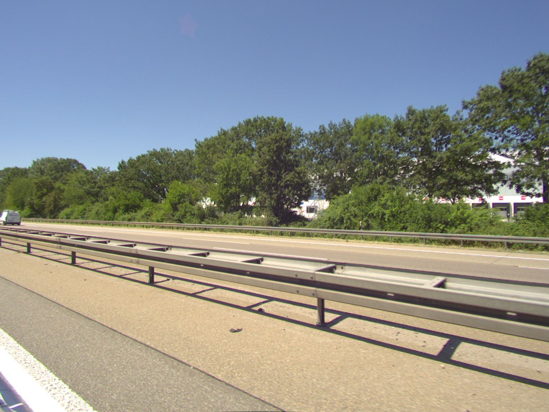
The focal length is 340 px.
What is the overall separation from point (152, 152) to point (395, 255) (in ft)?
199

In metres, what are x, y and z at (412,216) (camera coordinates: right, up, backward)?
(9.65, -0.74, -24.44)

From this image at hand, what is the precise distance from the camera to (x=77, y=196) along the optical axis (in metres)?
72.4

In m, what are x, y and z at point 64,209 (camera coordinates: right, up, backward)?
(-42.84, -0.76, -68.01)

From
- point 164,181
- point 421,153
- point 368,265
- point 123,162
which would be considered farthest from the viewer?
point 164,181

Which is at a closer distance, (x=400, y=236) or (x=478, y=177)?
(x=400, y=236)

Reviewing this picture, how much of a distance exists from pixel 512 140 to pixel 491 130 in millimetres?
4719

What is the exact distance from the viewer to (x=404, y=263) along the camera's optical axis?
11497 millimetres

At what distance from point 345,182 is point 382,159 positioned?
876cm

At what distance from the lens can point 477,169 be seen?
36.0 m

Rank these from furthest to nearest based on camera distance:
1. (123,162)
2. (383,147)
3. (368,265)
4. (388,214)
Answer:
1. (123,162)
2. (383,147)
3. (388,214)
4. (368,265)

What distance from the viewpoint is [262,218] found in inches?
1335

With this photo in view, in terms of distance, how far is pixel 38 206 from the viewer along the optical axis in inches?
2779

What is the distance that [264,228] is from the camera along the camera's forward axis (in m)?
28.3

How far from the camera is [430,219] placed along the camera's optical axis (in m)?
22.8

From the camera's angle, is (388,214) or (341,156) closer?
(388,214)

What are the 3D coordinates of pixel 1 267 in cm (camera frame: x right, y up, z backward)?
(-734, -160, -889)

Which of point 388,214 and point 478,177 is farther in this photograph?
point 478,177

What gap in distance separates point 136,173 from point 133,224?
57.9 ft

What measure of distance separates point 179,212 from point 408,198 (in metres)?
25.6

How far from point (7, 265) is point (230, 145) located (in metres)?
42.1

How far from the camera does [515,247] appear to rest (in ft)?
65.1

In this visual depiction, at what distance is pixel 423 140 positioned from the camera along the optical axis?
112 feet
